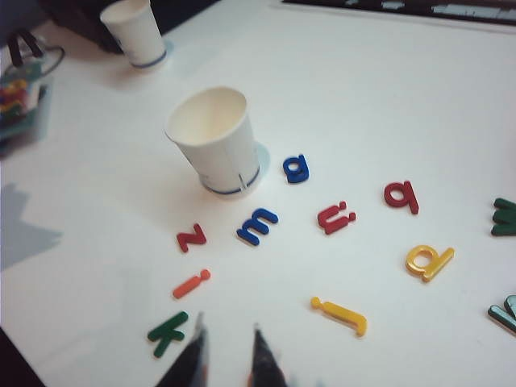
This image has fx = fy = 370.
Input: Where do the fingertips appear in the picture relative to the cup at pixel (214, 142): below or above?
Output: The fingertips appear below the cup at pixel (214, 142) in the picture.
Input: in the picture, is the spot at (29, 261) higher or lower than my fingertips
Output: In the picture, the spot at (29, 261) appears higher than the fingertips.
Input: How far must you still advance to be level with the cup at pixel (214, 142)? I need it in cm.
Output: The cup at pixel (214, 142) is 19.3 cm ahead.
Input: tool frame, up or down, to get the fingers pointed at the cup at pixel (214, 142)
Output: The gripper should go down.
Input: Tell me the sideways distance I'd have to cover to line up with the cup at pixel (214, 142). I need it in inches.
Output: It comes to 1.3 in left.
